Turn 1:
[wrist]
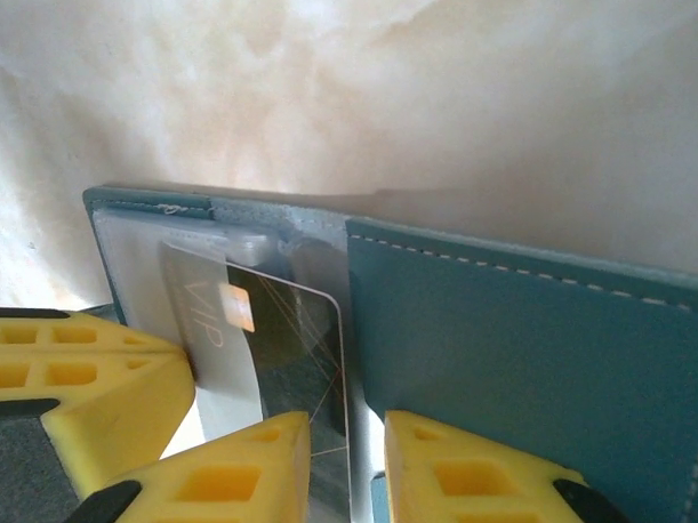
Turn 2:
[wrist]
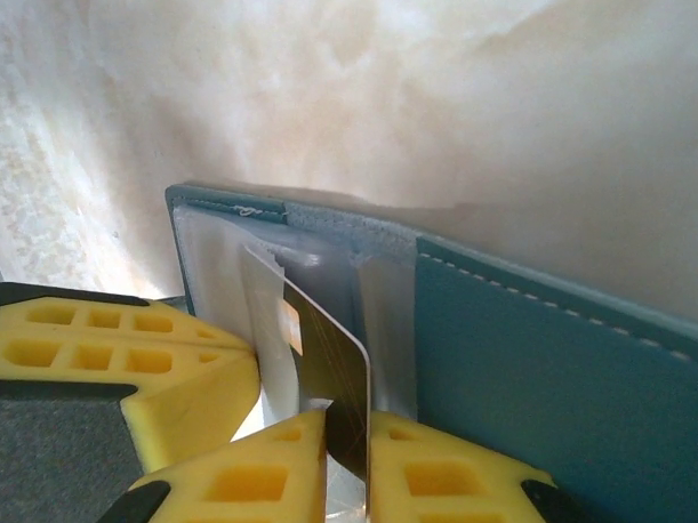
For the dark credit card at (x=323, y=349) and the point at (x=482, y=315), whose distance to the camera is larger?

The dark credit card at (x=323, y=349).

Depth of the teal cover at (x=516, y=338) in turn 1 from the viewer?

2.5 inches.

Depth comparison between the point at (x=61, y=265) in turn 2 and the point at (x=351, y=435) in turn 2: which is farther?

The point at (x=61, y=265) in turn 2.

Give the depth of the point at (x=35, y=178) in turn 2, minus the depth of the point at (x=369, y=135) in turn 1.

7.4 inches.

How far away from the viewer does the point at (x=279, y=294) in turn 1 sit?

3.6 inches.

